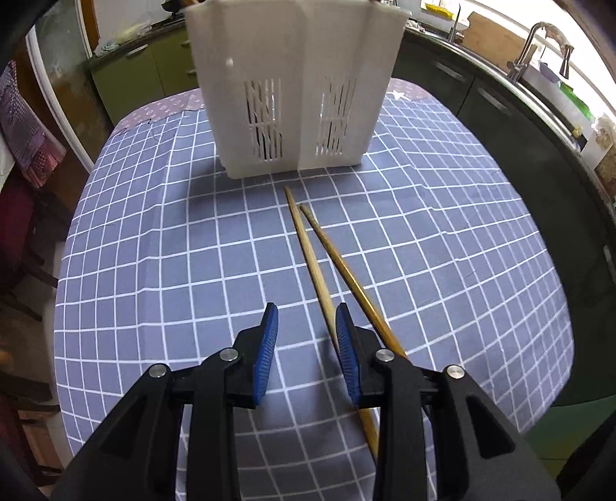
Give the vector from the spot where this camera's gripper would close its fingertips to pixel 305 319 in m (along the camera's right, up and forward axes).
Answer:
(0.000, -0.010, 0.025)

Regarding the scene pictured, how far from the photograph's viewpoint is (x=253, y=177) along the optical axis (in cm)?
20.9

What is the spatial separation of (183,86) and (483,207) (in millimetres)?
1684

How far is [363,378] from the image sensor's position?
0.229ft

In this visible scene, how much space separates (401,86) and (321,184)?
0.34m

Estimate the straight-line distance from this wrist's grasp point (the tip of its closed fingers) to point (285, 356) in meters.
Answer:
0.04

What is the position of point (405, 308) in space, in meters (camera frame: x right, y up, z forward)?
(0.074, -0.041, 0.161)

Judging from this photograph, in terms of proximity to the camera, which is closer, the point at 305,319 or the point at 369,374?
the point at 369,374

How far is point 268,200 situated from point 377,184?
103 millimetres

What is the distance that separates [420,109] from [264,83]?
30.9cm

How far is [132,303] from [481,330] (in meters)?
0.29

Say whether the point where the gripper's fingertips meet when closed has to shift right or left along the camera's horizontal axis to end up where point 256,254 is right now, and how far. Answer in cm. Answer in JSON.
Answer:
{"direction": "left", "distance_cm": 3.7}

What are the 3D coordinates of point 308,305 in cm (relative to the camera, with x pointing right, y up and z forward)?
(0.2, -3.6, 16.0)

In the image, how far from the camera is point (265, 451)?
0.11m

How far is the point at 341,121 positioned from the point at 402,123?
166 mm

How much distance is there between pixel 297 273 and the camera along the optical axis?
170mm

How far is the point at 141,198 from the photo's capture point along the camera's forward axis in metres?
0.20

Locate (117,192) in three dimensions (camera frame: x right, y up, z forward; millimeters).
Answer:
(-214, 69, 201)

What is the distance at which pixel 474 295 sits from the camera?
167 mm

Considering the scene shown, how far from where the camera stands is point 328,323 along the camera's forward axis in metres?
0.15

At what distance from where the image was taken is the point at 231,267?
0.555 feet

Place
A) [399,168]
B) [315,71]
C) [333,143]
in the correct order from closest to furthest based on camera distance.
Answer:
[315,71] < [333,143] < [399,168]

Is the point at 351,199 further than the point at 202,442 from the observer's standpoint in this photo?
Yes

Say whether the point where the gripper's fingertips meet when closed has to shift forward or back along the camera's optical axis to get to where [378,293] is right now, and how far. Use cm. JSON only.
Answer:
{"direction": "forward", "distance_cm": 3.5}

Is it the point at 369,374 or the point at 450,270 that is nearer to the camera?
the point at 369,374

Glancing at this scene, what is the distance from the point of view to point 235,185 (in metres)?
0.20

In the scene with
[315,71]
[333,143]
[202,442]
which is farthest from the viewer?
[333,143]
